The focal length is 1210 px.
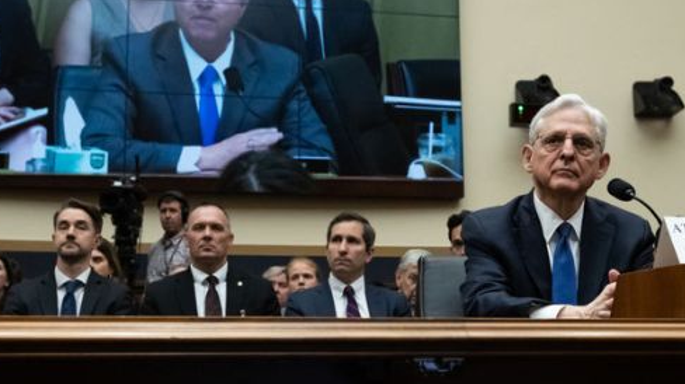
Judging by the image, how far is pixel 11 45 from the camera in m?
6.73

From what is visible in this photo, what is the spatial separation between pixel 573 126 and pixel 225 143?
4394 millimetres

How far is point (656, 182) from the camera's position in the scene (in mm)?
7560

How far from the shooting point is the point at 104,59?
22.5 feet

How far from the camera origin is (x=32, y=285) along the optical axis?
432cm

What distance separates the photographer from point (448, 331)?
1381 millimetres

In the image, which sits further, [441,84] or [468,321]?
[441,84]

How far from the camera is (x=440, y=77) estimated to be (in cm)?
726

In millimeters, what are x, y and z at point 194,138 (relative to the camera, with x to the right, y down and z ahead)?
(-846, -309, 6901)

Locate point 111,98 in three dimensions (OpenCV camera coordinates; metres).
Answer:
(-1.30, -0.53, 6.81)

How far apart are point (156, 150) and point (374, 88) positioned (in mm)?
1332

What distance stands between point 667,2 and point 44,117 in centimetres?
400

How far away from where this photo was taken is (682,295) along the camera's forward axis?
1.94 meters

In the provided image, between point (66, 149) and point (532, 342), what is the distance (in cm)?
562

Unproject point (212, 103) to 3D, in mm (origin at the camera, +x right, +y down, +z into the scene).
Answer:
(-750, -515, 6969)

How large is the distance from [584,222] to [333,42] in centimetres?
462

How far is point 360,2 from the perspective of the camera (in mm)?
7238

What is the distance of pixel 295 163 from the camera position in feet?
23.0

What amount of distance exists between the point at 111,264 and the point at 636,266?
9.78 ft

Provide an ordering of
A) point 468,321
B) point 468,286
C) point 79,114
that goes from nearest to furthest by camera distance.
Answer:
point 468,321 → point 468,286 → point 79,114

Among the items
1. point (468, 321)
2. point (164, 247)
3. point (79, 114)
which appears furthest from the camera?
point (79, 114)

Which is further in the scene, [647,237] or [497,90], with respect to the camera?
[497,90]

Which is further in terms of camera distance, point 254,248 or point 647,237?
point 254,248
